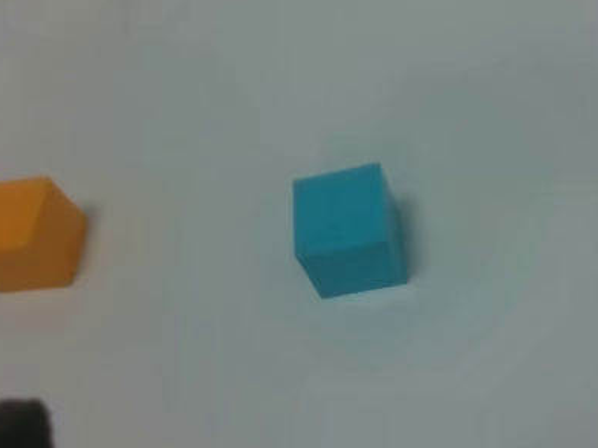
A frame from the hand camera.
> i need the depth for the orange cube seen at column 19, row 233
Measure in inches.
Close to 16.8 inches.
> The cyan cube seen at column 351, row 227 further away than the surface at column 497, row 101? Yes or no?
No.
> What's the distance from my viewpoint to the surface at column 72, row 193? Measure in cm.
47.6 centimetres, roughly.
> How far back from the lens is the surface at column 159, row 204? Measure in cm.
It's about 45.8 centimetres away.
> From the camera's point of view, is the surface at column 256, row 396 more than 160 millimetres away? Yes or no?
Yes.
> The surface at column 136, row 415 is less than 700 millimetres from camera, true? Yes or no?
Yes.
